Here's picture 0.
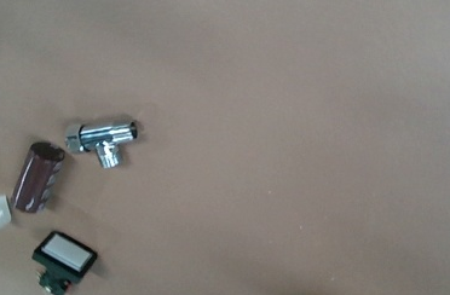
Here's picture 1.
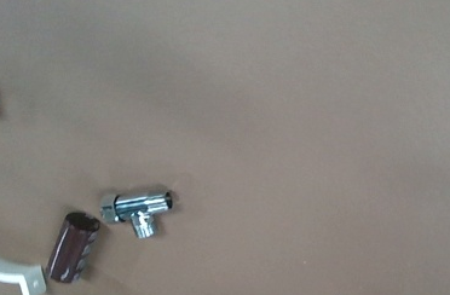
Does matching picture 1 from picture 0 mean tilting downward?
no
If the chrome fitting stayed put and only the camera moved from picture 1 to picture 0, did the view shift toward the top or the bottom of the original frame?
the bottom
